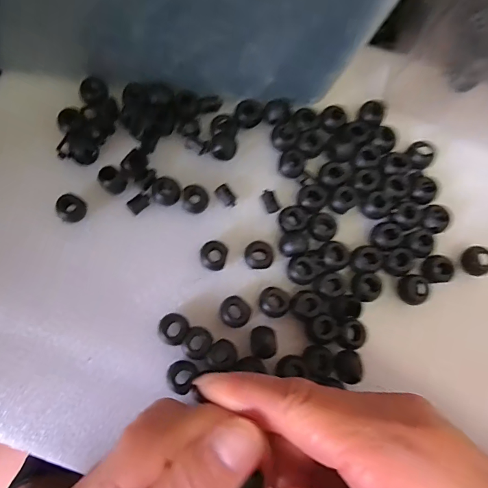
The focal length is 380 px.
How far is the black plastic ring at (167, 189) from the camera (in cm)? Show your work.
Endpoints: (150, 190), (181, 190)
True size ≈ 2.0 cm
Size in the image = 181 − 150 = 31 px
Depth = focal length × true size ÷ size in the image = 380 × 2.0 ÷ 31 = 24.5 cm
